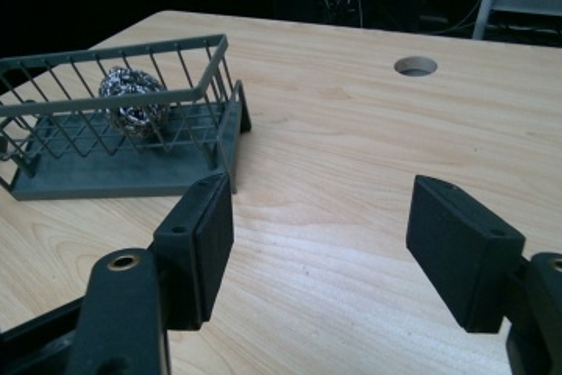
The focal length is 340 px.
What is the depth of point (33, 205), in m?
0.329
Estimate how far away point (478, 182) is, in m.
0.272
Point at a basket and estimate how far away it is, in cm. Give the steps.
Location: (53, 150)
Opposite edges: (98, 50), (114, 196)
Size in pixels = √((114 − 98)² + (196 − 50)²) = 147 px
Actual size ≈ 13.5 cm
Depth = focal length × actual size ÷ size in pixels = 340 × 13.5 ÷ 147 = 31.2 cm
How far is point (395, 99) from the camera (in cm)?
36.6
